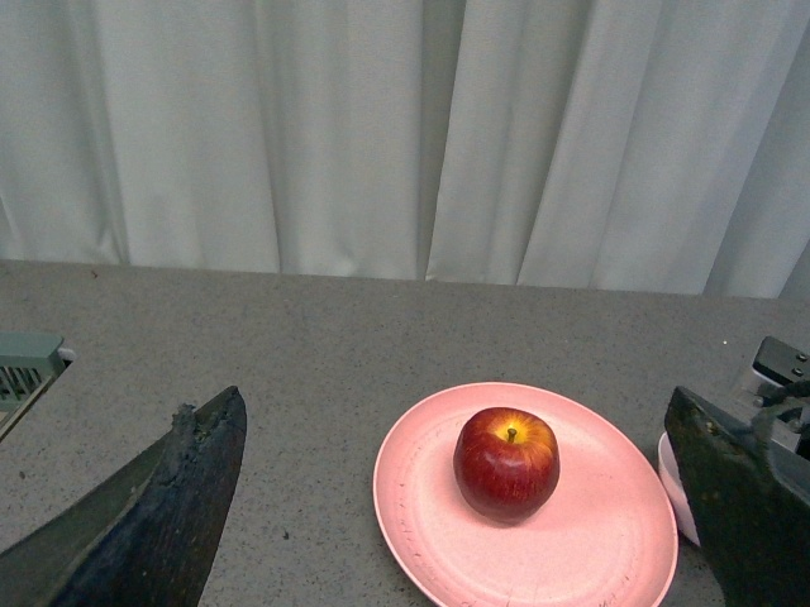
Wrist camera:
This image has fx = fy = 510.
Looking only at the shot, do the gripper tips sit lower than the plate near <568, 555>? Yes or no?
No.
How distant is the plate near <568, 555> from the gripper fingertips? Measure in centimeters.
About 33.2cm.
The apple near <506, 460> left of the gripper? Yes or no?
no
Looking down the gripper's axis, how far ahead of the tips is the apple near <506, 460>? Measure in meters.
0.172m forward.
